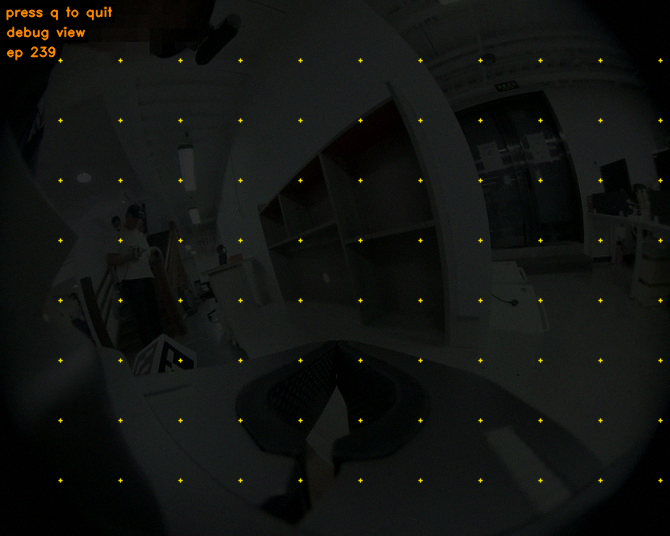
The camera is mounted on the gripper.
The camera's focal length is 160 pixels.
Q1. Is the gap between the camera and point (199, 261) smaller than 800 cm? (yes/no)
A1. yes

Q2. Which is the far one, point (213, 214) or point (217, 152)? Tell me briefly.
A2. Point (213, 214) is further.

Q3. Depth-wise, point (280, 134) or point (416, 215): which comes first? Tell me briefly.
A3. It looks like point (416, 215) is nearer.

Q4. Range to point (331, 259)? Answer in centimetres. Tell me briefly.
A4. It's roughly 69.1 cm from the lens.

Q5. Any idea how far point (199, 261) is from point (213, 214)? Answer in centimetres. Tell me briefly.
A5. Somewhere around 136.6 cm.

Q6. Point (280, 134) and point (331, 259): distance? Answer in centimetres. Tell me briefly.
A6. About 77.3 cm, straight-line.

